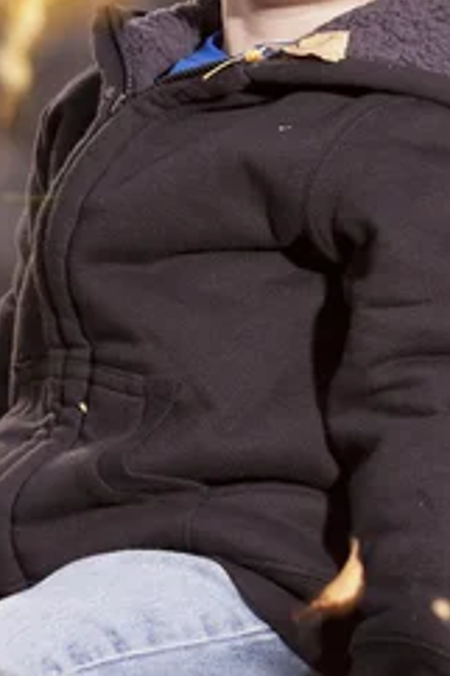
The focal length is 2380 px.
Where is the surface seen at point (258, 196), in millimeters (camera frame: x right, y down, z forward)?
(40, -168, 2822)

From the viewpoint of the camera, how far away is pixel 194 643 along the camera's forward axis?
8.97 feet

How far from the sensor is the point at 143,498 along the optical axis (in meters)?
2.81

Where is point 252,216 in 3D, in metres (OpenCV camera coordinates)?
(0.03, -0.14, 2.82)

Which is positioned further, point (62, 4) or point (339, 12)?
point (62, 4)

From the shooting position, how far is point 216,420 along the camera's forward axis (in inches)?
110

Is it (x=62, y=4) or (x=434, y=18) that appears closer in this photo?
(x=434, y=18)

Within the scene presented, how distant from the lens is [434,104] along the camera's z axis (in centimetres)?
284

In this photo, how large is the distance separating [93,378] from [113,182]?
242 millimetres

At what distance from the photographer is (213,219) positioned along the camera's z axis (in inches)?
112

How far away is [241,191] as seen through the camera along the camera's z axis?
283 cm

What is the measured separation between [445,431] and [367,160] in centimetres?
34

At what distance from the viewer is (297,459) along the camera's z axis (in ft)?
9.11

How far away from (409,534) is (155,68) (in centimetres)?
78

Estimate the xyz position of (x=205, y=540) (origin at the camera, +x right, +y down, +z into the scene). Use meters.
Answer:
(-0.02, 0.24, 2.78)

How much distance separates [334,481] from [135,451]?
0.77 feet

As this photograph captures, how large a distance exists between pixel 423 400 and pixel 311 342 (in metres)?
0.21

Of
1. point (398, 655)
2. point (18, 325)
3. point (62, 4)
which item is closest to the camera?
point (398, 655)

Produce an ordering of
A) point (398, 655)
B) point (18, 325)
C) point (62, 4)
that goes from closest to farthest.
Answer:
point (398, 655), point (18, 325), point (62, 4)

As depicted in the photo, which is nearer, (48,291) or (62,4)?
(48,291)

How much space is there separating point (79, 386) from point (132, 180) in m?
0.26

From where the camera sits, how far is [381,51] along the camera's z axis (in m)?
2.88

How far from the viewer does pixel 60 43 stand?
8.04m
